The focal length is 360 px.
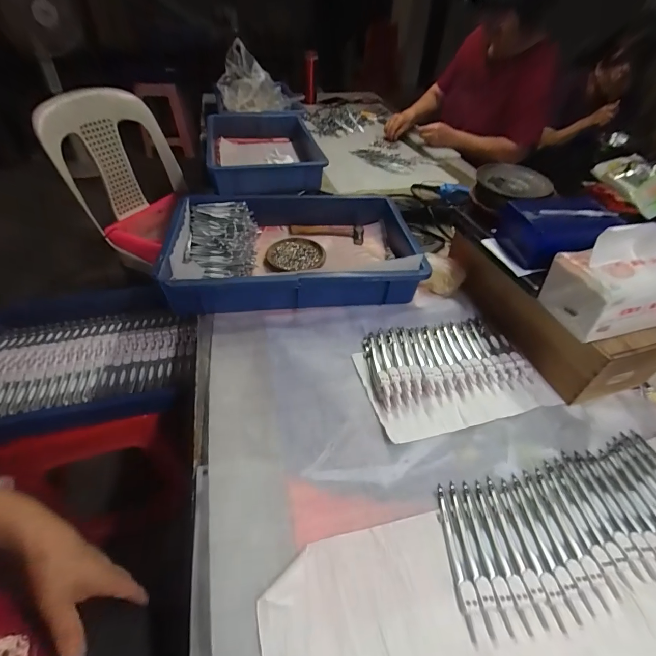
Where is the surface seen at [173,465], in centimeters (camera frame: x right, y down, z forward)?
(-35.3, 31.4, 82.8)

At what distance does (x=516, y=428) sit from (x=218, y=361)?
0.409m

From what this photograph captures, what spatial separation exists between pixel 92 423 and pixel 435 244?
2.457 ft

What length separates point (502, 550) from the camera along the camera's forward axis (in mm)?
362

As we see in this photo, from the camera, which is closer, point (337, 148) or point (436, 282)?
point (436, 282)

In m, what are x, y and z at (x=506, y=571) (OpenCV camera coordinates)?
(0.171, 0.233, 0.348)

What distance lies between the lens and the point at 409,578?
339 mm

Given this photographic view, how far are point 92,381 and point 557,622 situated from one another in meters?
0.730

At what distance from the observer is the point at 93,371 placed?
66.3cm

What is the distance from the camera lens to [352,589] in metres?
0.330

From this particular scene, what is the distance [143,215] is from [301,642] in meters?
1.367

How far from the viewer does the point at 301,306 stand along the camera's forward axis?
0.598 m

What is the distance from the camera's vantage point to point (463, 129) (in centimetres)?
123.1

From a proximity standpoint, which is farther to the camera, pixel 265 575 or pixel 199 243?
pixel 199 243

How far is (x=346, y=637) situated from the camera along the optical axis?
30.5 centimetres

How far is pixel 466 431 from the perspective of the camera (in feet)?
1.486

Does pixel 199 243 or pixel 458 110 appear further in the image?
pixel 458 110

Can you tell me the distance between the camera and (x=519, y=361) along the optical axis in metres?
0.521

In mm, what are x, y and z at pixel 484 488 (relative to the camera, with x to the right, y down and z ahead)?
(176, 180, 405)

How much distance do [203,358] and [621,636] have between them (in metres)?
0.528

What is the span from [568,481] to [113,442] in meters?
0.719

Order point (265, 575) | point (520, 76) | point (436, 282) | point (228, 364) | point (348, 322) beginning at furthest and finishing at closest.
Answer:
point (520, 76) → point (436, 282) → point (348, 322) → point (228, 364) → point (265, 575)

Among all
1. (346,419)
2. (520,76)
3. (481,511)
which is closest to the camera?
(481,511)
